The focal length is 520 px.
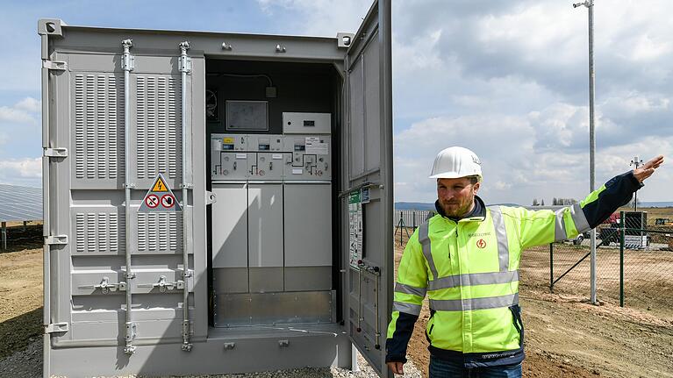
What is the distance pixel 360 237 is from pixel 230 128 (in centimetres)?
257

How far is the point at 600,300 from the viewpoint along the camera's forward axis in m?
10.1

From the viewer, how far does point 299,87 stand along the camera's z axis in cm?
630

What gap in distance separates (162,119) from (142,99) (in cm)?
26

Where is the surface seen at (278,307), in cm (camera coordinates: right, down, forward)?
(-65, 133, 577)

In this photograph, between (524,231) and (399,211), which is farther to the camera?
(399,211)

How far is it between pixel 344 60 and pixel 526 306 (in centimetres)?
650

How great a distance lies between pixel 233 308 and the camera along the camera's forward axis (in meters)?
5.69

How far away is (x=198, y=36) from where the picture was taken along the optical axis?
5.06 m

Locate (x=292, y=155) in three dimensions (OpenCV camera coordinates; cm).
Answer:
(-50, -38, 587)

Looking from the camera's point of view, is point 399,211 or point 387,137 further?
point 399,211

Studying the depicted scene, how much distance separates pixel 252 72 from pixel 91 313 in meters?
3.18

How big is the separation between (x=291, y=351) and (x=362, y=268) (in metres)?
1.57

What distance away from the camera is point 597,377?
540 cm

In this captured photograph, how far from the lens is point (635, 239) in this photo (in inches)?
793

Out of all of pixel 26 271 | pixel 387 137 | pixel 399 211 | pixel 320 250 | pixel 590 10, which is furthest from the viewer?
pixel 399 211

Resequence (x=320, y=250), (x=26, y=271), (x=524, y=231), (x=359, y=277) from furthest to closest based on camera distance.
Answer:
(x=26, y=271), (x=320, y=250), (x=359, y=277), (x=524, y=231)

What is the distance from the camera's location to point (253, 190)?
5784mm

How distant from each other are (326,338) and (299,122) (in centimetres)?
239

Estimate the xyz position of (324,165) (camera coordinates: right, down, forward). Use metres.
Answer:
(-0.14, -0.27, 5.88)

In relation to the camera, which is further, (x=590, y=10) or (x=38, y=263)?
(x=38, y=263)

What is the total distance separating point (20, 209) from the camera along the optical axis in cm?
2088

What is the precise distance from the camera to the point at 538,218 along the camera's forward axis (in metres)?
2.83
